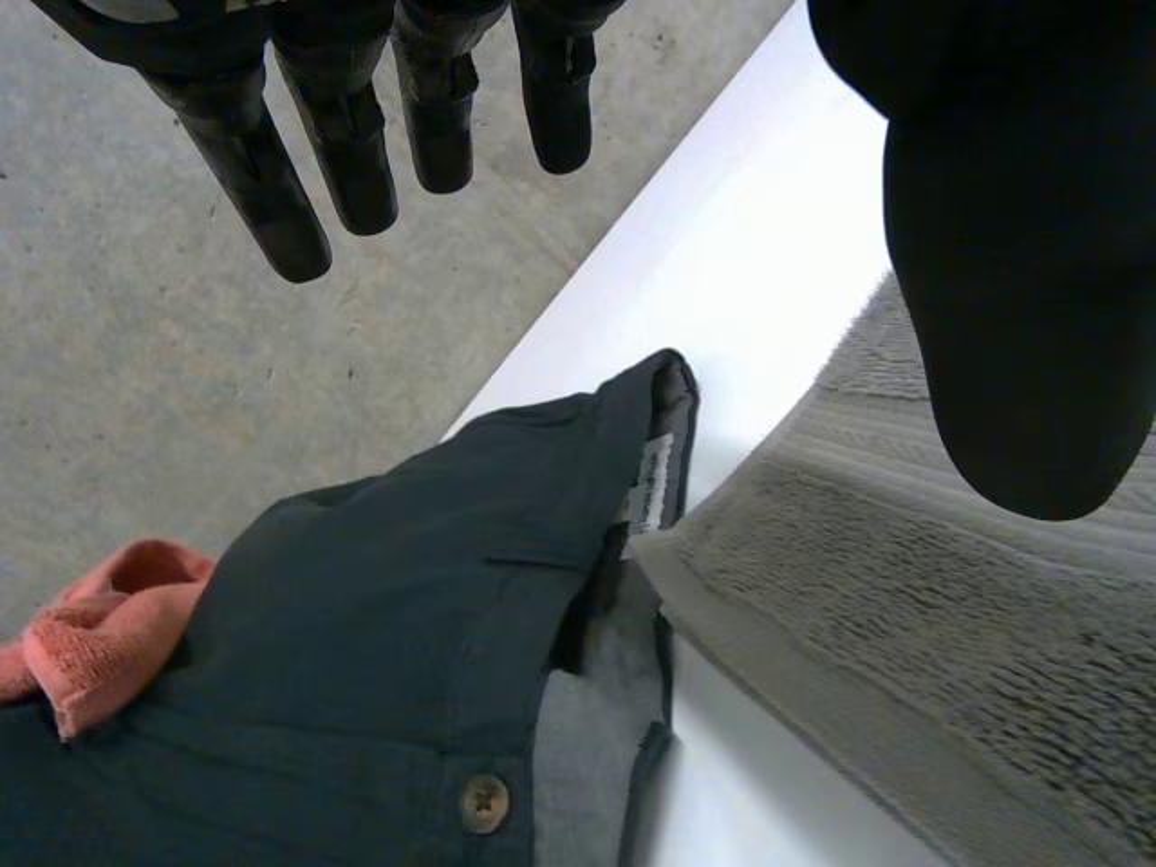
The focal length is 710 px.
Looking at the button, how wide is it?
~1.6 centimetres
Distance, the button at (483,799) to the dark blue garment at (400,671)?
~5.9 centimetres
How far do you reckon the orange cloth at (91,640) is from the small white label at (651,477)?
~23.4 centimetres
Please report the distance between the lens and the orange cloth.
~27.2 centimetres
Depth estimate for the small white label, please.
~31.8 centimetres
